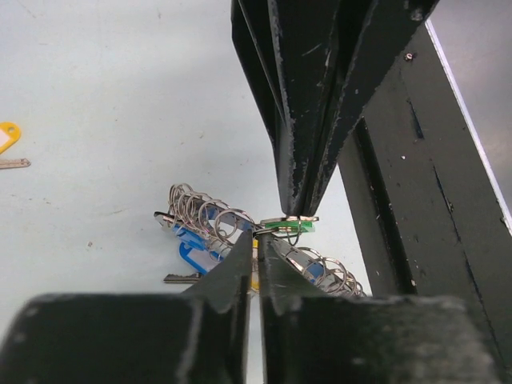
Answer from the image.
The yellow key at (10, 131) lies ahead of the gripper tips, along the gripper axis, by 0.160 metres.
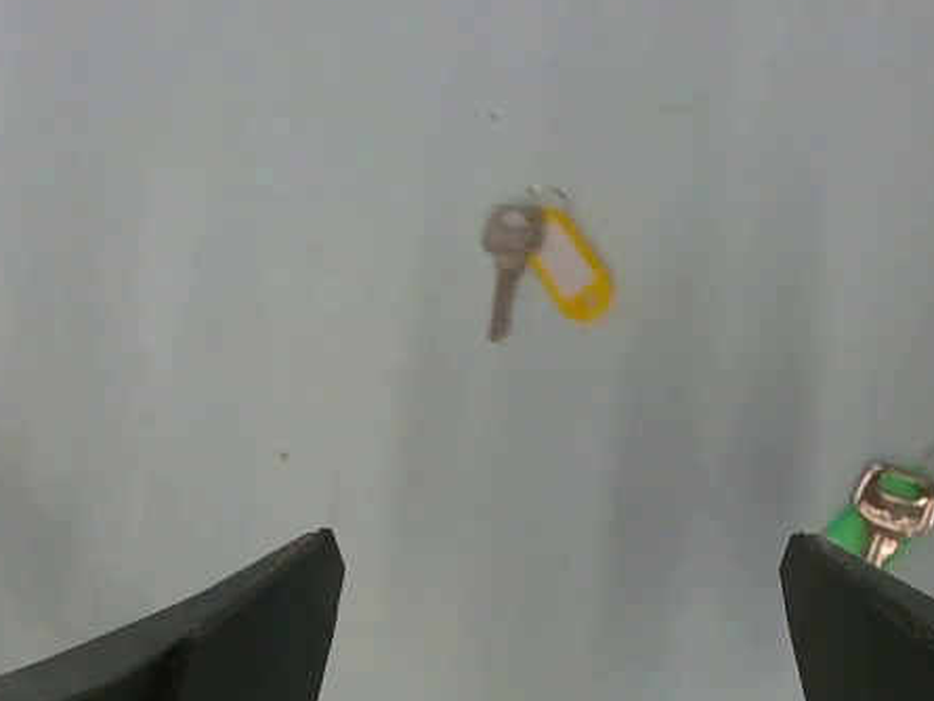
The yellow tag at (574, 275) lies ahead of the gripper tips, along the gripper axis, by 0.168 metres.
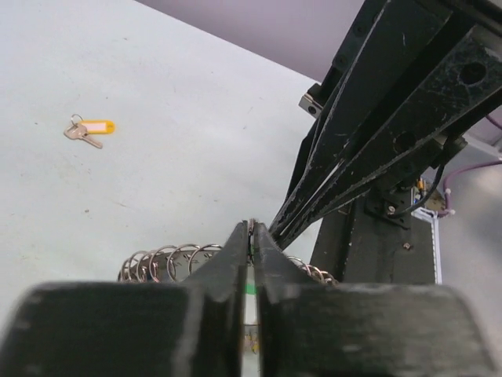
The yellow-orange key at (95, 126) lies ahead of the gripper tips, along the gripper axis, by 0.252 metres.
